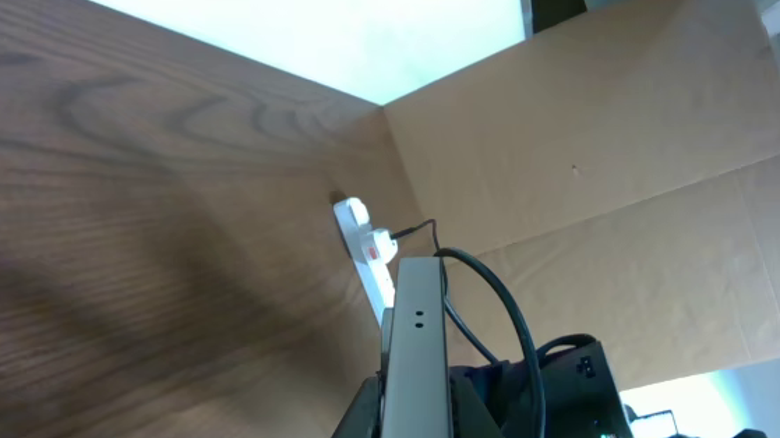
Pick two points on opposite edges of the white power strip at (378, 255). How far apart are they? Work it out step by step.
Physical size ≈ 6.9 cm
Endpoints: (354, 266), (397, 248)
Size in pixels = √((397 − 354)² + (266 − 248)²) = 47 px
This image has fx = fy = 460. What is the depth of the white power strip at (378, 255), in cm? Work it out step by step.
Depth = focal length × physical size ÷ size in pixels = 460 × 6.9 ÷ 47 = 67.5 cm
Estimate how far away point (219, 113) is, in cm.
49.3
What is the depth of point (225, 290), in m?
0.412
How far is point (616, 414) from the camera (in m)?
0.241
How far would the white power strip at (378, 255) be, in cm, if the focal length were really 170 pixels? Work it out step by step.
Depth = focal length × physical size ÷ size in pixels = 170 × 6.9 ÷ 47 = 25.0 cm
